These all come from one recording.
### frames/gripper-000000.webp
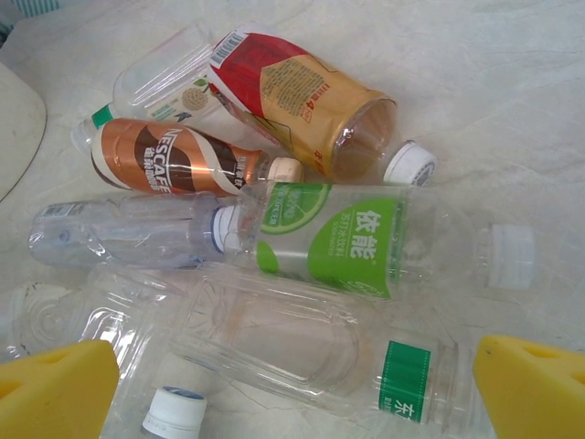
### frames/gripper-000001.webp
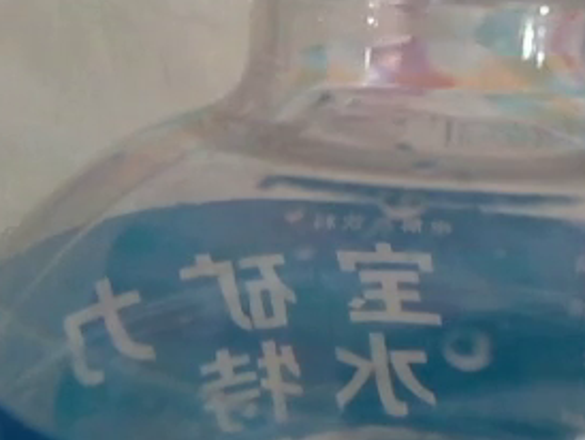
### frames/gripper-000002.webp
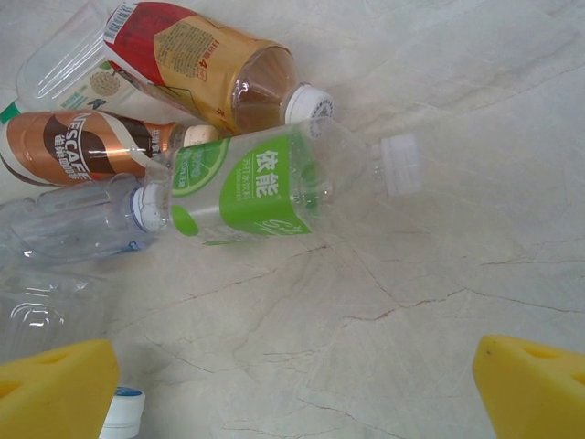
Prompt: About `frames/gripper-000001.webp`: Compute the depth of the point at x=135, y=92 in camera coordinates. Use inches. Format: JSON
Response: {"estimate_in": 20.2}

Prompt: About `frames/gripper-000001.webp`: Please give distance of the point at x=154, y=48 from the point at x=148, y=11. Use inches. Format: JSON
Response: {"estimate_in": 1.2}

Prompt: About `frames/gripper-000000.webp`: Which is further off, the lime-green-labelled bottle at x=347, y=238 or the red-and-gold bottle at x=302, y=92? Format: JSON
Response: {"estimate": "red-and-gold bottle"}

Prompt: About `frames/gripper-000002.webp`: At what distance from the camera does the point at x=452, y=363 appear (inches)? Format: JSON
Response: {"estimate_in": 7.3}

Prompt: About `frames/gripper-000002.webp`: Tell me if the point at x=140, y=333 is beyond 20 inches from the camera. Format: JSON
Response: {"estimate": false}

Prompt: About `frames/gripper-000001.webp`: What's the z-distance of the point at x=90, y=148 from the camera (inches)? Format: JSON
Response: {"estimate_in": 19.1}

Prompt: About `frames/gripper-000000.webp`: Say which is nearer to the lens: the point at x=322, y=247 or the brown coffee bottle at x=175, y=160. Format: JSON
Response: {"estimate": "point at x=322, y=247"}

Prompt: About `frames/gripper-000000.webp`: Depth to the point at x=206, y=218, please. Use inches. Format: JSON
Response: {"estimate_in": 9.3}

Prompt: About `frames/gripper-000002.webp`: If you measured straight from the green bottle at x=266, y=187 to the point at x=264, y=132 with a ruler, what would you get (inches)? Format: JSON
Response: {"estimate_in": 1.4}

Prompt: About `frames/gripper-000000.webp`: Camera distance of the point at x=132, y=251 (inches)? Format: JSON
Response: {"estimate_in": 9.9}

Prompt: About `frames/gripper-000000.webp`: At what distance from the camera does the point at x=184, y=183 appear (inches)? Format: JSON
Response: {"estimate_in": 10.3}

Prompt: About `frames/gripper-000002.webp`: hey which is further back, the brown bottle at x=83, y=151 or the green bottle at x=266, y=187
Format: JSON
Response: {"estimate": "brown bottle"}

